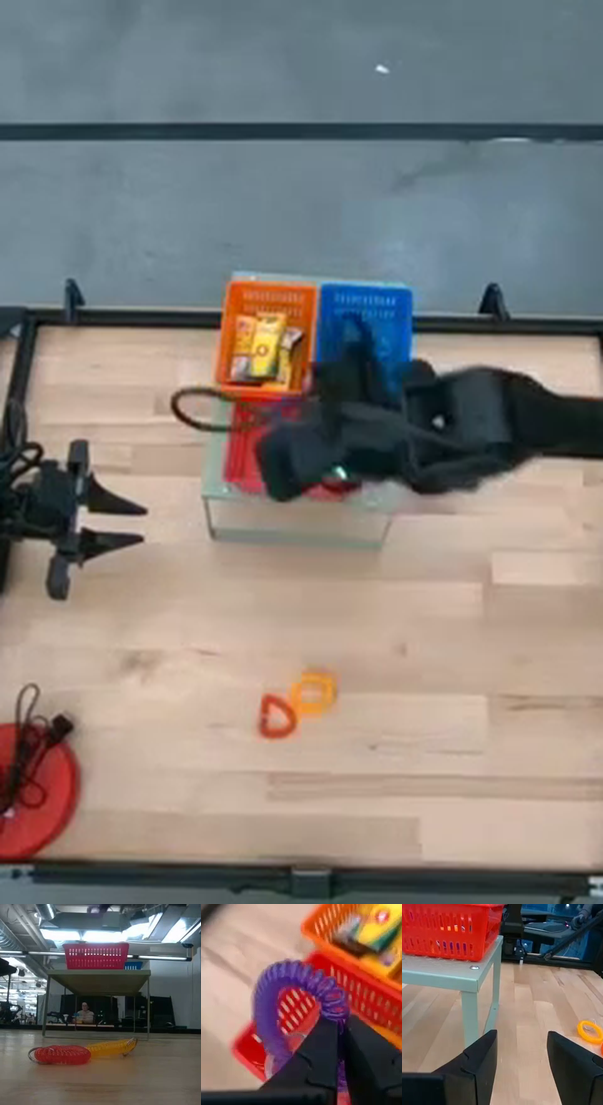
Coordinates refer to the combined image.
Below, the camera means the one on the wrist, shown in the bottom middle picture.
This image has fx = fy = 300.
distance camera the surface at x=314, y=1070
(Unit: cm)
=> 6.7
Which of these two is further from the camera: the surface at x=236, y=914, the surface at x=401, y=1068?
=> surface at x=236, y=914
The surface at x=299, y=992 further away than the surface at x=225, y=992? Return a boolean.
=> False
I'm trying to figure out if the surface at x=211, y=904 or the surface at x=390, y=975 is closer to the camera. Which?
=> surface at x=390, y=975
